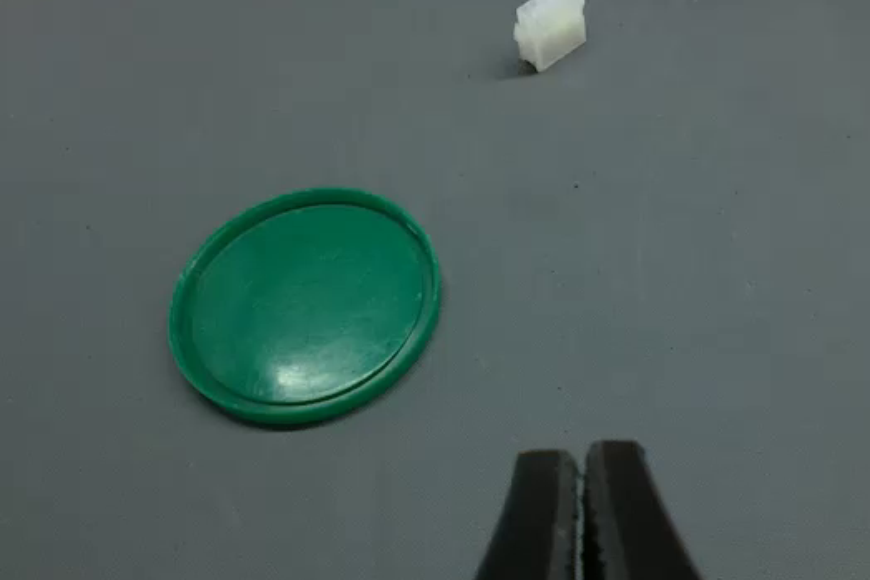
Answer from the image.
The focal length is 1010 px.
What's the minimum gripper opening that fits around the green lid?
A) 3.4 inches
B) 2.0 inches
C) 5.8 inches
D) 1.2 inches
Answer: A
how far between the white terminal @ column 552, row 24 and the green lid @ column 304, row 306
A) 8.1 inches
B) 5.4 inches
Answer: B
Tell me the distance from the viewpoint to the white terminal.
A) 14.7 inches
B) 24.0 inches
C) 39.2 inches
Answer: A
